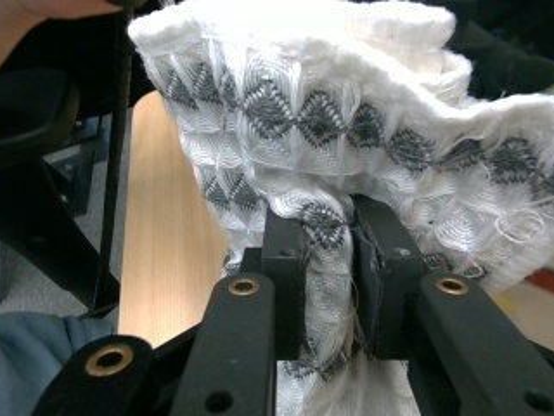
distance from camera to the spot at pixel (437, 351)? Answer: 6.1 cm.
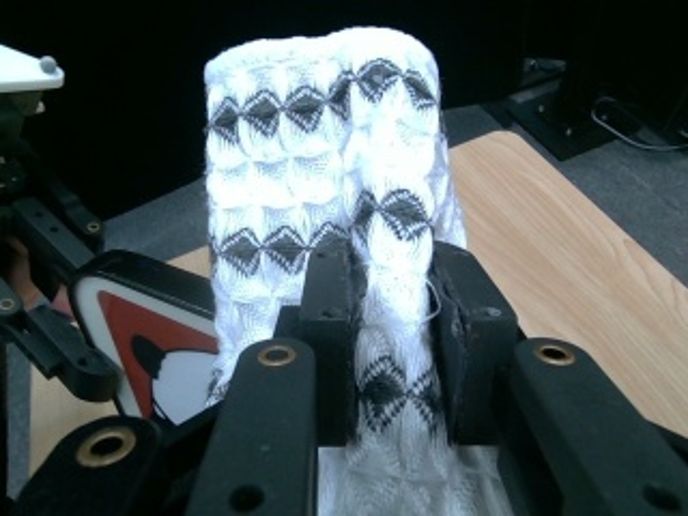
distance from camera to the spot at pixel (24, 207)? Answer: 20.2 cm.
